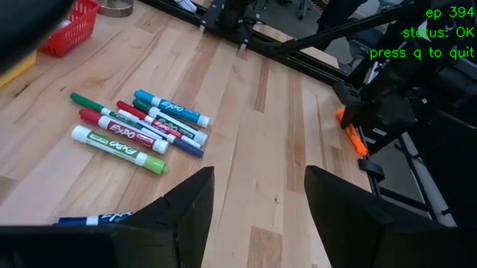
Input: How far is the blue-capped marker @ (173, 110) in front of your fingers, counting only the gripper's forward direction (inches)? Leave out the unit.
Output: 10.5
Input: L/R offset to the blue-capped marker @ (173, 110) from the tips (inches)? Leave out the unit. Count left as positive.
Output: 4.5
